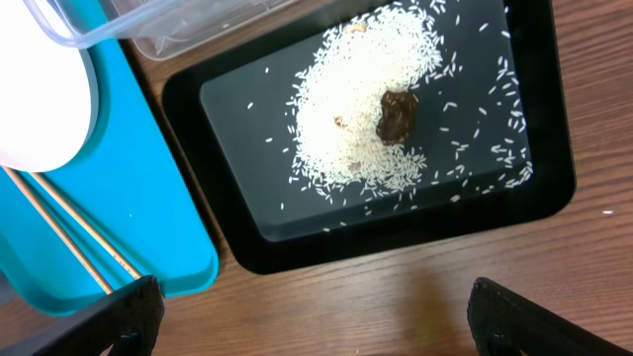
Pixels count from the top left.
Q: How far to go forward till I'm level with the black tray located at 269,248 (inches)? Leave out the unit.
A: 7.5
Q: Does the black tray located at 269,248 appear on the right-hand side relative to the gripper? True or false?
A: False.
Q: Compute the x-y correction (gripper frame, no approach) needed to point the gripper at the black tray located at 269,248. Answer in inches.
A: 1.8 left and 5.1 down
